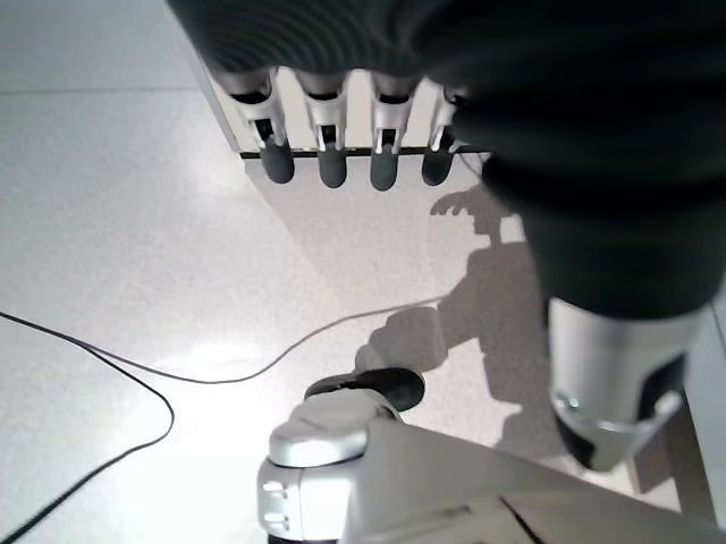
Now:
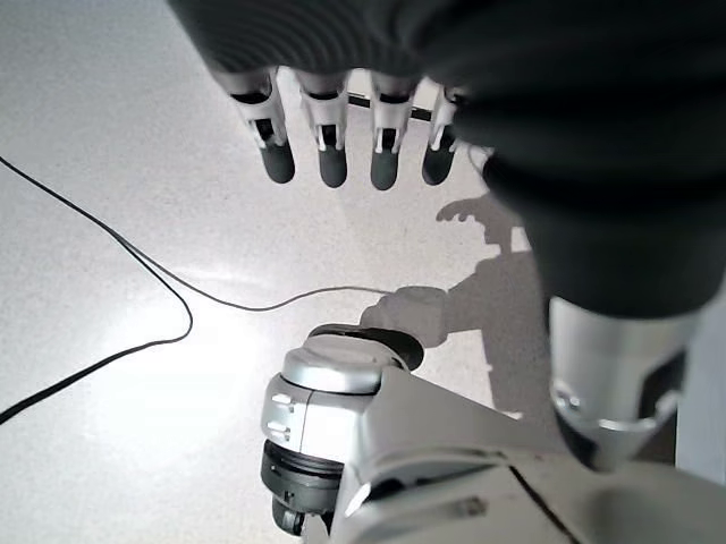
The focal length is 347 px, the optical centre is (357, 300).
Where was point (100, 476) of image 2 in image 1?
out of view
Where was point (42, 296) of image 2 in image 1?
[26, 426]
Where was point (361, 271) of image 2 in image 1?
[342, 316]
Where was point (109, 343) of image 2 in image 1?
[100, 459]
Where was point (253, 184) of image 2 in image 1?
[215, 257]
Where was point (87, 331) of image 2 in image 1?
[79, 451]
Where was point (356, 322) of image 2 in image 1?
[350, 369]
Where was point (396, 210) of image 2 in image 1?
[362, 247]
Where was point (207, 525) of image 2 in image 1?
out of view
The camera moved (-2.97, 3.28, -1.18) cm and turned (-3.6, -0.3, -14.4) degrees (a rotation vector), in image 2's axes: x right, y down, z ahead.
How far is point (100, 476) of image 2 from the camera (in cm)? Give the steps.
Match in image 1: out of view, so can't triangulate
Depth ≈ 50.9 cm
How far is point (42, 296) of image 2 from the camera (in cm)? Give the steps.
Match in image 1: (26, 426)
Lens distortion: small
Without the rotation = (26, 426) rotated by (3.6, 0.3, 14.4) degrees = (16, 318)
Parallax in x = 16 - 42 = -26 px
Pixels from centre = 16 - 357 = -341 px
Depth = (focal length × move right - pixels from centre × move ahead) / parallax = (347 × (-2.97) - (-341) × (-1.18)) / (-26) = (-1030.59 - 402.38) / (-26) = -1432.97 / (-26) = 55.1 cm
